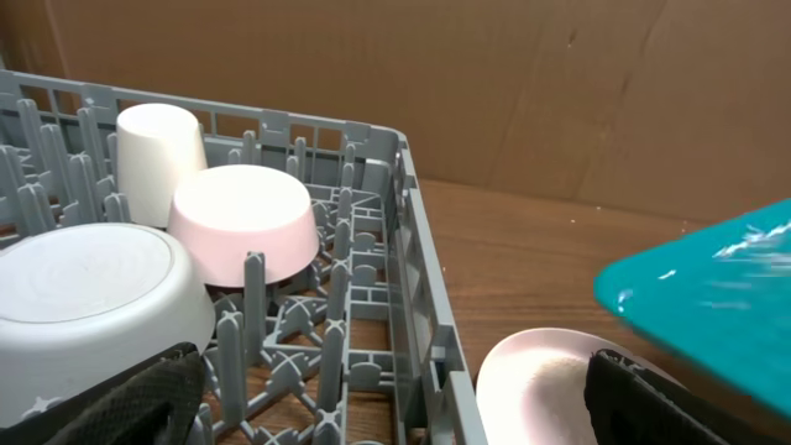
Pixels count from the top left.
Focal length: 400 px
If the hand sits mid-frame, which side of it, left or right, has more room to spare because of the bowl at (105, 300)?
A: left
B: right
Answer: B
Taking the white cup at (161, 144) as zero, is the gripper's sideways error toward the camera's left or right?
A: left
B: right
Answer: B
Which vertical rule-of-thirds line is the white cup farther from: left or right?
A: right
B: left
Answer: A
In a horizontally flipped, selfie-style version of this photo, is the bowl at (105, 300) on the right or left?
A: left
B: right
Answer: B
